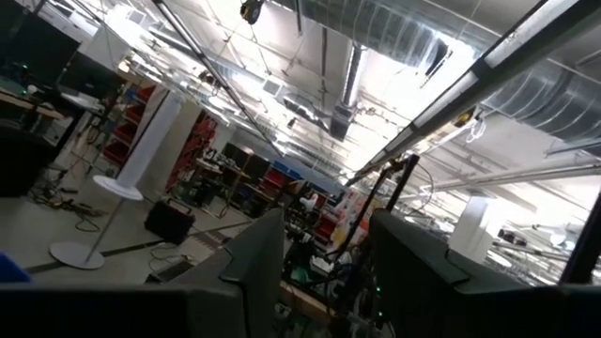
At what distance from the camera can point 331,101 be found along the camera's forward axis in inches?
204.12

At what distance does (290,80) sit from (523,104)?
3.669m

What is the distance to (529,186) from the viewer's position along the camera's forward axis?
419.7 centimetres

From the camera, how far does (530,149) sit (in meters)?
3.606

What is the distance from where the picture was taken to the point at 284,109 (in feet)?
19.014

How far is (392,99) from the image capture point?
384.5 cm

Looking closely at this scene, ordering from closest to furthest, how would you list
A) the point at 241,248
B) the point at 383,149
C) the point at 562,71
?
the point at 241,248
the point at 562,71
the point at 383,149

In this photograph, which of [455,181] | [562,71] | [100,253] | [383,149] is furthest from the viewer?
[455,181]

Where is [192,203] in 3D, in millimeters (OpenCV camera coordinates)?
(-2076, 595, 5710)

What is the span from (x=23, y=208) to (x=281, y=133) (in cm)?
394.1

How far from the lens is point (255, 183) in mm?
5876

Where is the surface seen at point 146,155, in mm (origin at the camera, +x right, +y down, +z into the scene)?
(-1375, -142, 2661)

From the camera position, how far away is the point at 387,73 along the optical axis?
3.391m

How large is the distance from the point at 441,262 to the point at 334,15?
2.711 meters

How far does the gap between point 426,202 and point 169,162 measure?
4484mm

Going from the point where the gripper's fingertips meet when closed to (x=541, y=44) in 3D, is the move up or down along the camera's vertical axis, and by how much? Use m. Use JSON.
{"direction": "up", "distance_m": 0.544}

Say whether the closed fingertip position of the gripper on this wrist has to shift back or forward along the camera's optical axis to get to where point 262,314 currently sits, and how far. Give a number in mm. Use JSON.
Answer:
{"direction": "back", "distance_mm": 37}

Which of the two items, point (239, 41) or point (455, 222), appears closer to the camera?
point (239, 41)

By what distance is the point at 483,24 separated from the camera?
206.1 centimetres

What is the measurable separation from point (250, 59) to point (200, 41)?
99.9 centimetres

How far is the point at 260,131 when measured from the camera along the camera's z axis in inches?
228.02

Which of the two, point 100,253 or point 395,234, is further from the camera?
point 100,253

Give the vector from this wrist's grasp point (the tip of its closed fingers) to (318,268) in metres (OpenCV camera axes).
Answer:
(0.096, 0.614, 1.866)

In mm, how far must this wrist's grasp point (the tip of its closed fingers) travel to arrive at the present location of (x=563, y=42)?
1581

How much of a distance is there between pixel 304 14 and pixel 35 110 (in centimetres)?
273.5

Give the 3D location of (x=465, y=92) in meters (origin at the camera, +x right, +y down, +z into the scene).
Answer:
(0.995, -0.484, 1.847)

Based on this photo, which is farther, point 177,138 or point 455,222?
point 455,222
